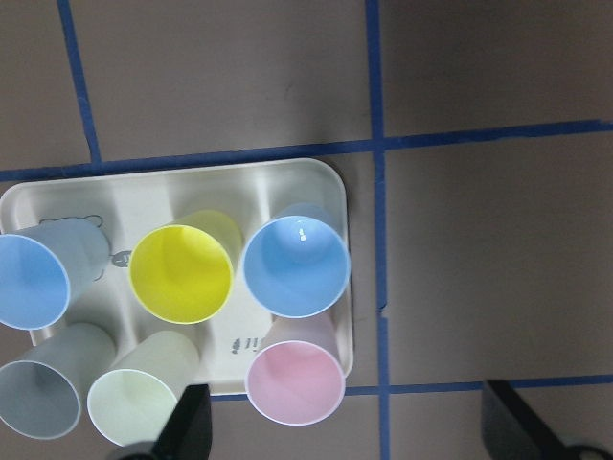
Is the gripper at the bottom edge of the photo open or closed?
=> Open
Determine the distance from the spot at pixel (12, 421) to the cream cup at (145, 397).
=> 4.4 in
Work out how far the cream cup at (145, 397) is from the camera's viewpoint.
=> 14.5 in
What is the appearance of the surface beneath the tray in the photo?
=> Brownish-grey with blue lines
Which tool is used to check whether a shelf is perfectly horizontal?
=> A spirit level
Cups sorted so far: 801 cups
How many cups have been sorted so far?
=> A total of 801 cups have been sorted so far.
Quick one: depth of the spot at pixel (12, 421)?
=> 14.4 in
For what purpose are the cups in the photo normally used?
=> Holding drinks
